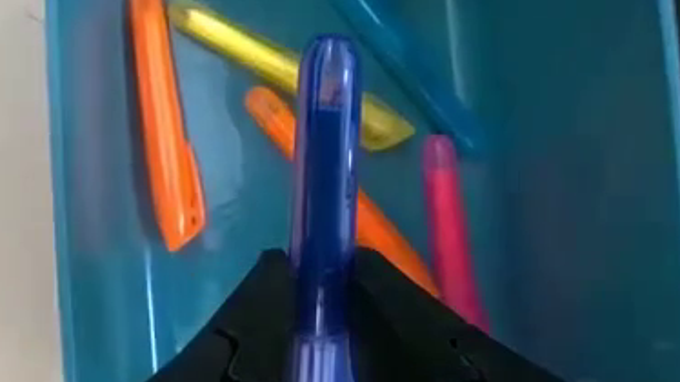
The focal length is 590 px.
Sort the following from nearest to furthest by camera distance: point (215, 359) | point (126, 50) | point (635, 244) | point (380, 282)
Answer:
point (215, 359) → point (380, 282) → point (635, 244) → point (126, 50)

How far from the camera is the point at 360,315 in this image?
0.087 metres

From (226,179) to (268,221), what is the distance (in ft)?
0.066

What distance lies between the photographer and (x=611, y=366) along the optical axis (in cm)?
16.3

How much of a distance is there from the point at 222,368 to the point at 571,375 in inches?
5.61

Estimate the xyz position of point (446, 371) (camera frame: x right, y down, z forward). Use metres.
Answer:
(0.011, 0.019, 0.065)

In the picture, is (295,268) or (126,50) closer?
(295,268)

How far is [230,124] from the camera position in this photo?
0.649 ft

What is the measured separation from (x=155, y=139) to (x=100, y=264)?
0.045m

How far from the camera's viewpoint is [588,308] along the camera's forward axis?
170 millimetres

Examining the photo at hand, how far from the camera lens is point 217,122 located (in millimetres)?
197

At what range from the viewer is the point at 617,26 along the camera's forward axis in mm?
150

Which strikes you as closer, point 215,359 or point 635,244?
point 215,359

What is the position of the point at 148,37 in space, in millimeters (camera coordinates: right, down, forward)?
(-61, -49, 181)

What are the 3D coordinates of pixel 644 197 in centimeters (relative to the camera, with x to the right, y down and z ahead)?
(7.1, 0.1, 14.8)

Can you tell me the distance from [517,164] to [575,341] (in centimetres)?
5.5

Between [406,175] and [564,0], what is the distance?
71mm

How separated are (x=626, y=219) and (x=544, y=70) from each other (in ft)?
0.164

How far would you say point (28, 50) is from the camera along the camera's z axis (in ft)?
0.622

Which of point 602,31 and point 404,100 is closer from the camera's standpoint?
point 602,31

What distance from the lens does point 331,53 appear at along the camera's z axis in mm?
94

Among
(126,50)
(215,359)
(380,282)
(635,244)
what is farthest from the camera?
(126,50)

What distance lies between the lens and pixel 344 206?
0.098 meters
